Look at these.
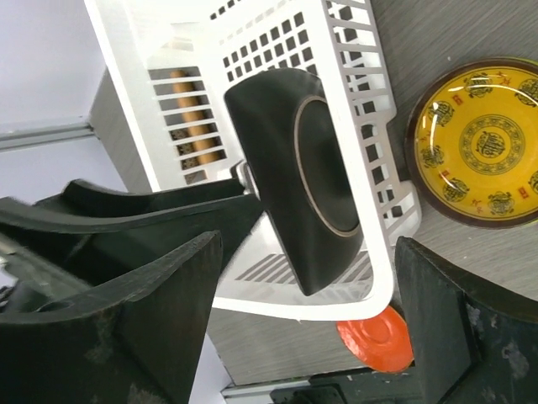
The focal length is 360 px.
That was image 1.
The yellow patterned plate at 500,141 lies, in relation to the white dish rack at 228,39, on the right side of it in the image.
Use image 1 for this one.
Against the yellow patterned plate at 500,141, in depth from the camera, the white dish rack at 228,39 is farther.
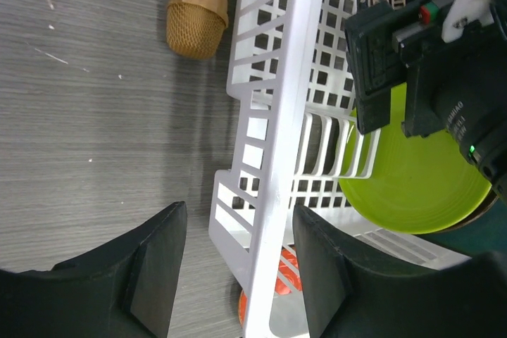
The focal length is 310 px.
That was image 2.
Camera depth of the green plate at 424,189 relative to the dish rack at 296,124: farther.
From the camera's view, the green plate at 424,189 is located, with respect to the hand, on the right.
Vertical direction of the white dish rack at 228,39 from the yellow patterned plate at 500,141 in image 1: up
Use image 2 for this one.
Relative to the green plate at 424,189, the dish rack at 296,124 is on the left in the image.
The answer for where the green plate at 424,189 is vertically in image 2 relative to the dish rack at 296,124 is down.
